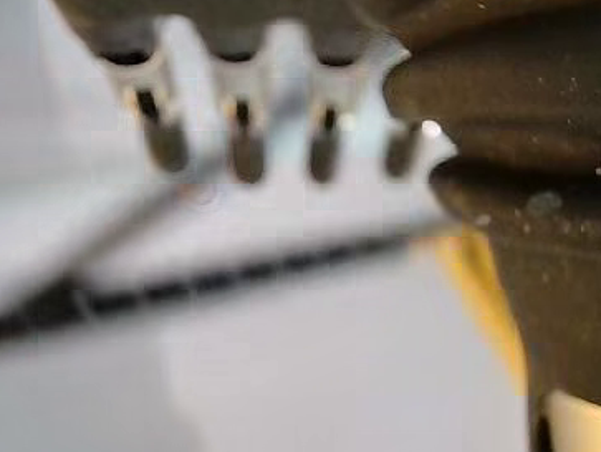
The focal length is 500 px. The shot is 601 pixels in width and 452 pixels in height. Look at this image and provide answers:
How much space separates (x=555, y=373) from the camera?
0.276 ft

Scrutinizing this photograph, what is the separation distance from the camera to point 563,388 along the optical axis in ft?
0.273

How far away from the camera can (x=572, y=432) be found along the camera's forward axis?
0.278 ft

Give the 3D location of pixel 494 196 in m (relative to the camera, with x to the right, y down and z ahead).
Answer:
(0.026, -0.004, 0.071)

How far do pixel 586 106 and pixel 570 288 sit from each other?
30 mm

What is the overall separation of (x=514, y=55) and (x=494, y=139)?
12 millimetres

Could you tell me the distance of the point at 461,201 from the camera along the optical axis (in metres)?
0.078

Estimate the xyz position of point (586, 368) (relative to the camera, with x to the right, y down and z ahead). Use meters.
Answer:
(0.044, 0.022, 0.079)

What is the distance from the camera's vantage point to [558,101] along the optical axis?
0.059 metres

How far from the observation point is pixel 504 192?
0.228 ft

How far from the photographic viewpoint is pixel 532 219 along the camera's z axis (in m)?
0.066

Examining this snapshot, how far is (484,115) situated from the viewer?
6.7 cm

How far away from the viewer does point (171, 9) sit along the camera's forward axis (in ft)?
0.341

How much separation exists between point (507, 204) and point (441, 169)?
0.052 feet

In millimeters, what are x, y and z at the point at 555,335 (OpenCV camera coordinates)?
(40, 18, 81)
